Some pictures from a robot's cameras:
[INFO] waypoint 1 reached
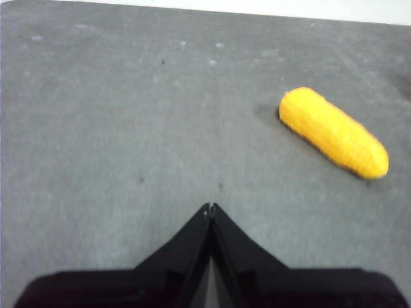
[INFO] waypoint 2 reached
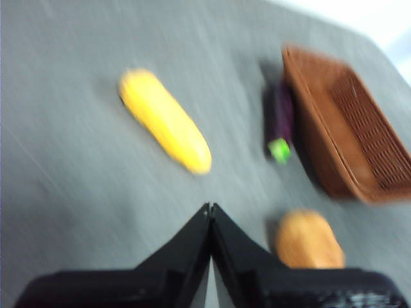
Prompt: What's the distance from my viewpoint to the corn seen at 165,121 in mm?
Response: Roughly 311 mm from the viewpoint.

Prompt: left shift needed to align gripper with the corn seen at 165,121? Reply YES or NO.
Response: YES

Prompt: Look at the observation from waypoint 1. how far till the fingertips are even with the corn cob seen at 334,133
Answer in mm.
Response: Around 167 mm forward.

